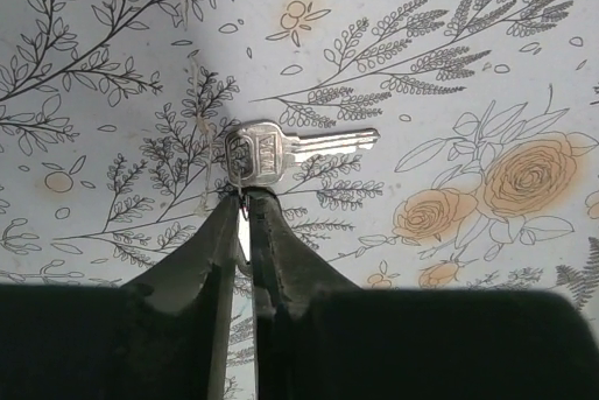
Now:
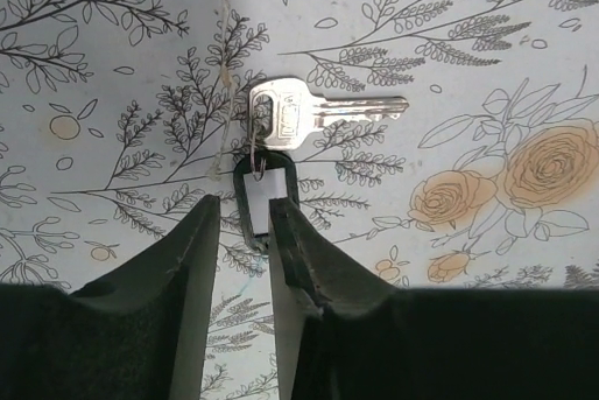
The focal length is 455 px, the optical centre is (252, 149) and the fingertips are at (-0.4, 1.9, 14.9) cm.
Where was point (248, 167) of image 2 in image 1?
[232, 203]
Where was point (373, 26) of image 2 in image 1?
[337, 68]
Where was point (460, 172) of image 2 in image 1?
[439, 190]
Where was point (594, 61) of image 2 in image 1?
[559, 79]
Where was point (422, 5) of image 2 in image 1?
[382, 45]
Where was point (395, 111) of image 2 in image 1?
[367, 142]
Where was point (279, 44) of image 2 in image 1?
[249, 93]
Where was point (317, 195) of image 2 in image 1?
[302, 222]
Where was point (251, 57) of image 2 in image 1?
[223, 107]
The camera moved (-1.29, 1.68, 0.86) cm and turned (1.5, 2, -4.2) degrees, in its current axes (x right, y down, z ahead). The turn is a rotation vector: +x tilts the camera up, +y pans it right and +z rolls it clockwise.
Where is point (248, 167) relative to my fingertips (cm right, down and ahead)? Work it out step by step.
Same point in image 1: (232, 203)
Lens distortion: small
Without the rotation = (232, 203) rotated by (-1.5, -2, 4.2) degrees = (212, 213)
Parallax in y = 213 − 167 = 46 px
Pixels from centre = 213 − 149 = 64 px
Depth = (focal length × move down − pixels from centre × move ahead) / parallax = (455 × 1.68 − 64 × 0.86) / 46 = (764.4 − 55.04) / 46 = 709.36 / 46 = 15.4 cm
Right of the camera = (x − centre x) × depth / focal length = (248 − 252) × 15.4 / 455 = -0.1 cm
Down from the camera = (y − centre y) × depth / focal length = (167 − 149) × 15.4 / 455 = 0.6 cm
Offset = (right, down, depth) − fingertips = (-0.1, 0.6, 15.4) − (-0.4, 1.9, 14.9) = (0.3, -1.3, 0.5) cm
Would closing now pinch that exact spot? maybe
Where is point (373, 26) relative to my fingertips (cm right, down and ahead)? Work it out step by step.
Same point in image 1: (337, 68)
Lens distortion: small
Without the rotation = (337, 68) rotated by (-1.5, -2, 4.2) degrees = (326, 86)
Parallax in y = 86 − 26 = 60 px
Pixels from centre = 86 − 149 = -63 px
Depth = (focal length × move down − pixels from centre × move ahead) / parallax = (455 × 1.68 − (-63) × 0.86) / 60 = (764.4 − (-54.18)) / 60 = 818.58 / 60 = 13.6 cm
Right of the camera = (x − centre x) × depth / focal length = (373 − 252) × 13.6 / 455 = 3.6 cm
Down from the camera = (y − centre y) × depth / focal length = (26 − 149) × 13.6 / 455 = -3.7 cm
Offset = (right, down, depth) − fingertips = (3.6, -3.7, 13.6) − (-0.4, 1.9, 14.9) = (4.0, -5.6, -1.3) cm
Would closing now pinch that exact spot? no
